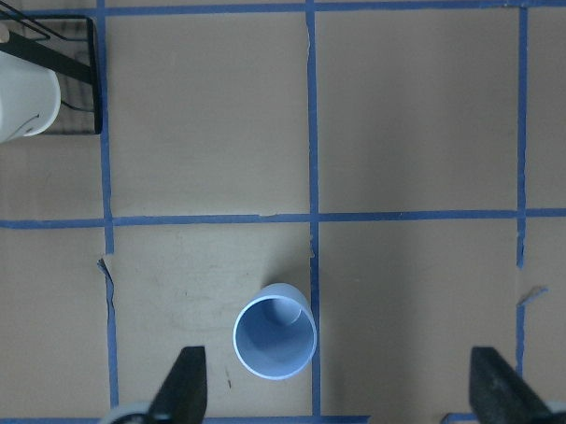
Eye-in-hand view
**Question:** Say whether the arm needs to shift left or right to align with the cup at 276,336.
(1) left
(2) right
**Answer:** 1

**Question:** How far forward along the tool axis does the cup at 276,336 sit relative to the gripper's fingertips?
(1) 0.532 m
(2) 0.317 m
(3) 1.498 m
(4) 0.893 m
**Answer:** 2

